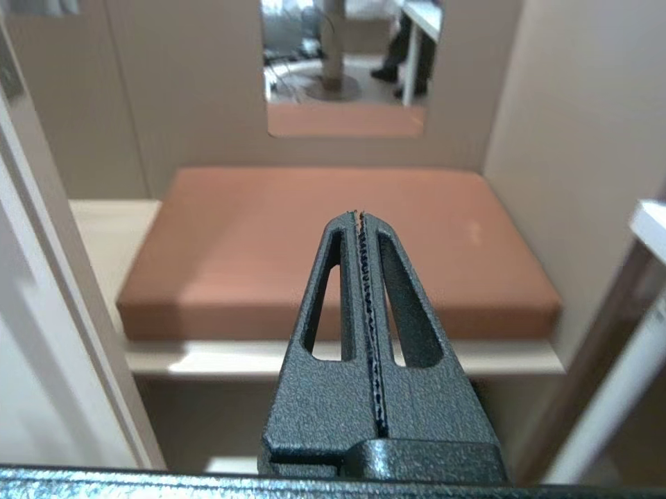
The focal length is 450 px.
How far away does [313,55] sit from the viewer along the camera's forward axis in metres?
0.885

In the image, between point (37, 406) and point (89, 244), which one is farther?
point (89, 244)

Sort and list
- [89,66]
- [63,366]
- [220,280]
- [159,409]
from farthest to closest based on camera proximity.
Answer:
[159,409] → [89,66] → [220,280] → [63,366]

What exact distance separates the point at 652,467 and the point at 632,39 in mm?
931

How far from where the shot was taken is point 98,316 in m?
0.500

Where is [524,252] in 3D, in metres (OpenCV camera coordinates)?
(0.326, 0.005, 0.775)

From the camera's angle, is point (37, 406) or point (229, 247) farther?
point (229, 247)

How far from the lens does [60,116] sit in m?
0.908

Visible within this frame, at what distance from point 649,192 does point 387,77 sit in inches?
22.10

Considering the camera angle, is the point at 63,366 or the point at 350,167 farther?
the point at 350,167

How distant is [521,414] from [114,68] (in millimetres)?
1013

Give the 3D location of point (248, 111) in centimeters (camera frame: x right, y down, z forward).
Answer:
(-17.5, -28.7, 92.2)

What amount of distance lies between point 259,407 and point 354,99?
2.331 feet

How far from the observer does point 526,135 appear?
0.822 metres

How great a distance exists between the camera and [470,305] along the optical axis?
2.228ft

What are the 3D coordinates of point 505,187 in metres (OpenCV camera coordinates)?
(0.343, -0.124, 0.908)

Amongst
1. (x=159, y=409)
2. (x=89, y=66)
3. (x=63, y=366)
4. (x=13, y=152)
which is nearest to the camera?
(x=13, y=152)

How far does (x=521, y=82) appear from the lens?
0.833 meters

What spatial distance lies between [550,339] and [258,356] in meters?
0.464

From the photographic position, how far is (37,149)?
1.261ft

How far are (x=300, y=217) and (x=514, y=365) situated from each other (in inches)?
17.10

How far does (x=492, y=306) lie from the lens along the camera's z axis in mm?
682

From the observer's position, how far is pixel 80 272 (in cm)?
46.1
